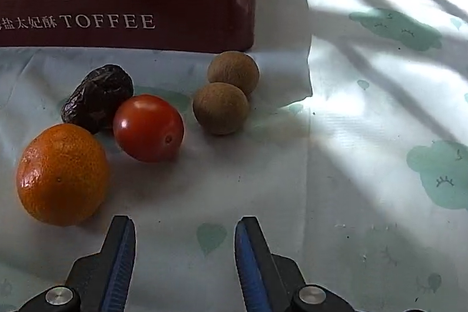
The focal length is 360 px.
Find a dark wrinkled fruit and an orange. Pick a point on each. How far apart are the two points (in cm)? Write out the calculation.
Dark wrinkled fruit: at (92, 105), depth: about 15.7 cm
Orange: at (63, 174), depth: about 12.7 cm
Gap in the image plane: about 2.8 cm
Depth gap = 15.7 - 12.7 = 3.0 cm
Total distance = sqrt(gap in the image plane^2 + depth gap^2) = sqrt(2.8^2 + 3.0^2) = 4.1 cm
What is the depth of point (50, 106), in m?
0.193
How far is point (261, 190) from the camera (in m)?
0.153
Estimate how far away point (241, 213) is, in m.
0.147
